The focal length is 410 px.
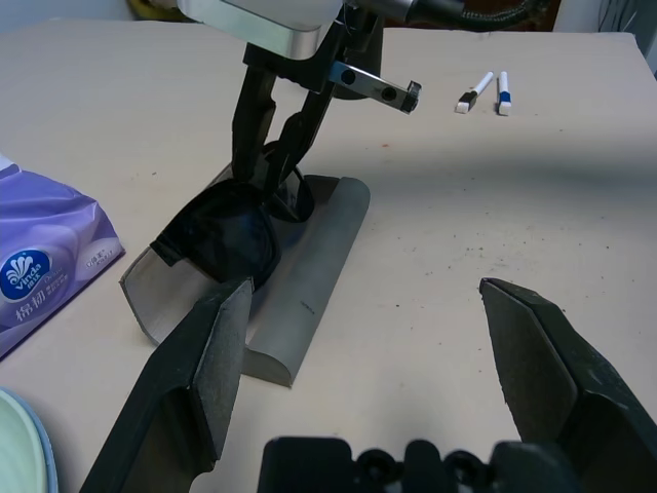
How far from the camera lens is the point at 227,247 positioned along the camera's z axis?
0.628 feet

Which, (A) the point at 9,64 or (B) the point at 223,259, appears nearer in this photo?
(B) the point at 223,259

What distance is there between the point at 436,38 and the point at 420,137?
32.6 cm

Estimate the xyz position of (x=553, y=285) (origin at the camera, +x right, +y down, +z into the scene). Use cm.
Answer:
(12.8, 2.1, 22.8)

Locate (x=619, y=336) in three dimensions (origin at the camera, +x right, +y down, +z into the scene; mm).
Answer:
(145, 44, 199)

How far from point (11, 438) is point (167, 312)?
8.1 cm

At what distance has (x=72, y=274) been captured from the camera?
0.24 meters

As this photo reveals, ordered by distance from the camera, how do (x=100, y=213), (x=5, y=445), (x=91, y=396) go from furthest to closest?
(x=100, y=213) → (x=91, y=396) → (x=5, y=445)

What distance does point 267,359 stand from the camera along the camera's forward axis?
18.6cm

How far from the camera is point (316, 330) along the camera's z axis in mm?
217

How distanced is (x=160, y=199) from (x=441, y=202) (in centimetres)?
22.3

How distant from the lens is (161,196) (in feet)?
1.08

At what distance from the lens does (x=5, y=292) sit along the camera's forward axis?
8.08 inches

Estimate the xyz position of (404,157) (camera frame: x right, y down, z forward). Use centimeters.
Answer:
(6.5, -7.8, 34.8)

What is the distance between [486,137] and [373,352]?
0.832ft

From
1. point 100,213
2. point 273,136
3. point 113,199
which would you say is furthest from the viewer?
point 273,136

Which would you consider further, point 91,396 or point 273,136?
point 273,136

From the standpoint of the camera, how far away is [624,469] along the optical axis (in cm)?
6.4

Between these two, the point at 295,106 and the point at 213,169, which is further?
the point at 295,106

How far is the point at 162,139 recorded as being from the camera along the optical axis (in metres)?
0.41

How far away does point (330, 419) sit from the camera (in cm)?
17.9

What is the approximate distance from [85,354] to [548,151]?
368mm

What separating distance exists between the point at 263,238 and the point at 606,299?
18.7 cm
